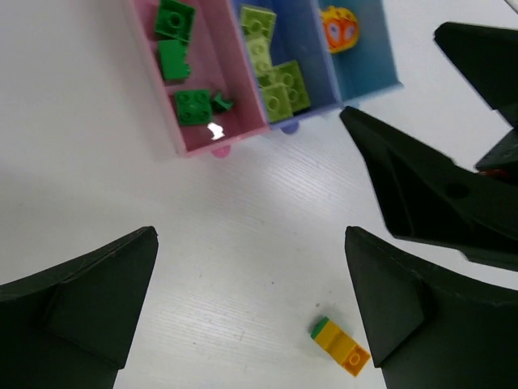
(1) Tell me how far into the scene the yellow lego at (346, 352) sits, measured from the camera. Measure in cm. Answer in JSON.
Solution: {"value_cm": 35.6}
(2) Before I pick it up, is the yellow lego at (346, 352) wider than 7 cm? Answer in JSON.
Solution: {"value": false}
